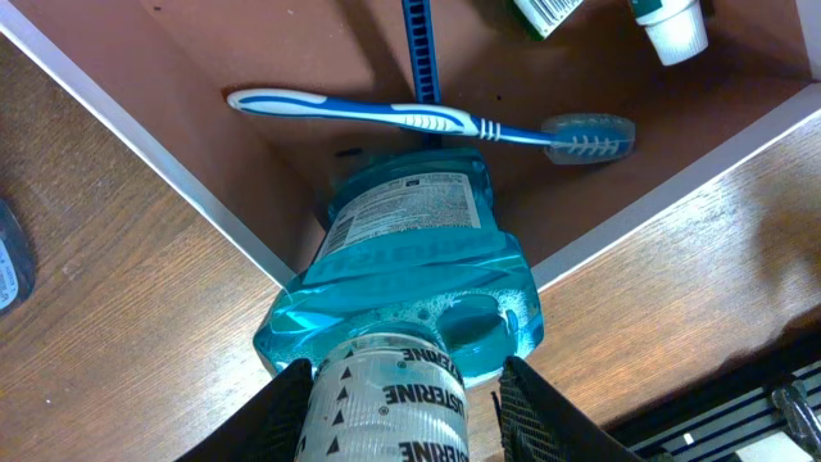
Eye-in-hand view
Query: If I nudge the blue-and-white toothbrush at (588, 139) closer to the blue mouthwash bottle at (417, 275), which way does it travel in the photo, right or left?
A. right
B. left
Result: B.
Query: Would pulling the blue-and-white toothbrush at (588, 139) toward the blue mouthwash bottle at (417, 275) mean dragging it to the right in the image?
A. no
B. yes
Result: A.
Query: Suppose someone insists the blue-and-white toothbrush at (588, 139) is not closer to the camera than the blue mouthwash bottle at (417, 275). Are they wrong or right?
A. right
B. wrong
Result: A.
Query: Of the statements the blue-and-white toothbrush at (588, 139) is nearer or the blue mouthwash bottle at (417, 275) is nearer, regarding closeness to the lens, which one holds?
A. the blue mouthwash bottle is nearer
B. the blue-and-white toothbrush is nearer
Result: A.
